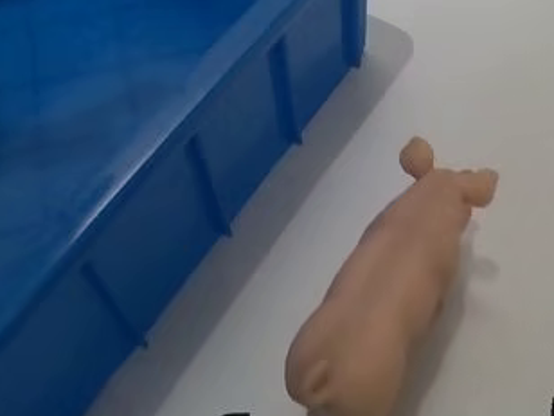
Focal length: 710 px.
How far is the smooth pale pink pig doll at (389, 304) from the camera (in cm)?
19.9
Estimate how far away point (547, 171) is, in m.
0.267
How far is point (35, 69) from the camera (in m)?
0.285
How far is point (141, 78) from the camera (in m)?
0.285
